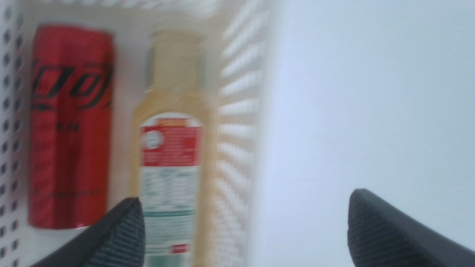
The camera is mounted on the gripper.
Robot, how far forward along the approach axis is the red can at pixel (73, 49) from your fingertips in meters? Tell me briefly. Around 0.129m to go.
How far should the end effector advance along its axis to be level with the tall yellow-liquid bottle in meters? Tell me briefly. 0.118m forward.
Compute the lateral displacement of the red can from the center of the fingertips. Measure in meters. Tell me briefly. 0.113m left.
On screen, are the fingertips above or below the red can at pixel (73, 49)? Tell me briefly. The fingertips appear below the red can at pixel (73, 49) in the image.
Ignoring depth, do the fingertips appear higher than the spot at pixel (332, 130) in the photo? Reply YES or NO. NO.
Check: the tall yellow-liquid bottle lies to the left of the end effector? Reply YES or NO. YES
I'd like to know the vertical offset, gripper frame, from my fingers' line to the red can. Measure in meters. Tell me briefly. Estimate: 0.044m up.
